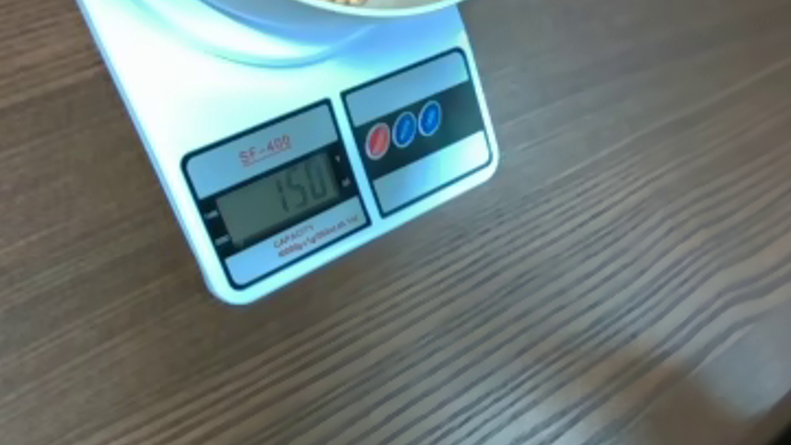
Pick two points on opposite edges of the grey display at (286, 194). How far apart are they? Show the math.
Real span ≈ 4.8 cm
Edge pixels: (226, 223), (331, 173)
Span in pixels = √((331 − 226)² + (223 − 173)²) = 116 px
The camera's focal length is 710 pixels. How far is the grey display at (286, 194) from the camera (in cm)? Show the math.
Depth = focal length × real span / span in pixels = 710 × 4.8 / 116 = 29.4 cm
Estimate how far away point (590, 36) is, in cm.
38.2
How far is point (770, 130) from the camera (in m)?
0.461
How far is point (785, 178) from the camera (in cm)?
47.0
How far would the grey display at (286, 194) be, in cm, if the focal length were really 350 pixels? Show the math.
Depth = focal length × real span / span in pixels = 350 × 4.8 / 116 = 14.5 cm
